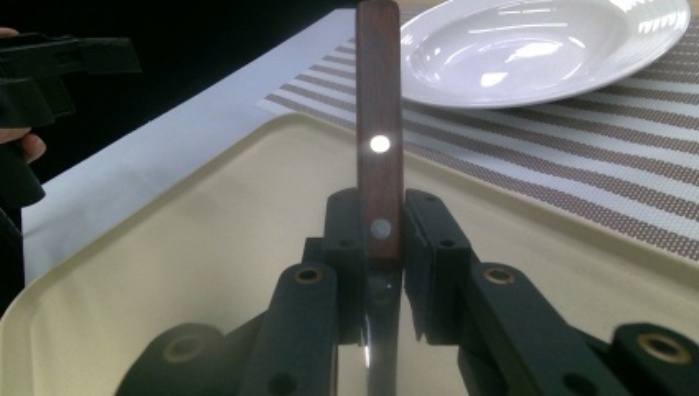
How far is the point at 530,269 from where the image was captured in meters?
0.17

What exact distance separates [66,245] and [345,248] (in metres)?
0.34

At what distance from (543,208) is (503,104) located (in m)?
0.07

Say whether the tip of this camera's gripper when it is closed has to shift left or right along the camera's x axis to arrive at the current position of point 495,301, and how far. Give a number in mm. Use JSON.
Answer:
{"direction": "right", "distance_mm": 17}

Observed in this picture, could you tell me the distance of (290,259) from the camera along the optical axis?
0.713 ft

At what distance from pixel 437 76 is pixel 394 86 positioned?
0.757 feet

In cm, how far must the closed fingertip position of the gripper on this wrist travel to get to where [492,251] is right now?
9.4

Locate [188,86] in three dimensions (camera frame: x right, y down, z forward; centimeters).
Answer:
(-32.0, -22.1, 71.2)

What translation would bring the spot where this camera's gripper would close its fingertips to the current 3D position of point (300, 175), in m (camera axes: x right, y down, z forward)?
(-0.045, -0.023, 0.162)

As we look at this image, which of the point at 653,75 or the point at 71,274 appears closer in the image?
the point at 653,75

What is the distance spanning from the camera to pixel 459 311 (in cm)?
7.4

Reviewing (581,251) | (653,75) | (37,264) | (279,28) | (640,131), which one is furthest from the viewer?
(279,28)

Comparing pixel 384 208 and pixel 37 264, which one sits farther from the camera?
pixel 37 264

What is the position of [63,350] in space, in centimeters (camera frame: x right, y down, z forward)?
(-17.7, 9.5, 22.0)

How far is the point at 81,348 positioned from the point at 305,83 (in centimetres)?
30.8

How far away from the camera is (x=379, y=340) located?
88 millimetres

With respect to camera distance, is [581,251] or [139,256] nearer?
[581,251]

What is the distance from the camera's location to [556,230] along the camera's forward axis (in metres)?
0.17

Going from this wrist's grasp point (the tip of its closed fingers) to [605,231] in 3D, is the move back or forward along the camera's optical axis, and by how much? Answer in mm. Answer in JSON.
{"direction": "forward", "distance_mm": 47}

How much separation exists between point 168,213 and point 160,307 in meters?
0.10

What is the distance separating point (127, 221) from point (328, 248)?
27.2 centimetres

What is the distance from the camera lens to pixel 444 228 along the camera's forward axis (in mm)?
79

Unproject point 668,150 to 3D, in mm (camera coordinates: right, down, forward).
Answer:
(175, -25, 194)

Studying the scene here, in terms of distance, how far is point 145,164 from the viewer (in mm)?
376

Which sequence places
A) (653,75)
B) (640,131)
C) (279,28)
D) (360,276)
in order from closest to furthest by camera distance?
(360,276)
(640,131)
(653,75)
(279,28)

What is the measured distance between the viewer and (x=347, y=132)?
27.8 cm

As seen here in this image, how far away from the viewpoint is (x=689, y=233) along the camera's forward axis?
16.0cm
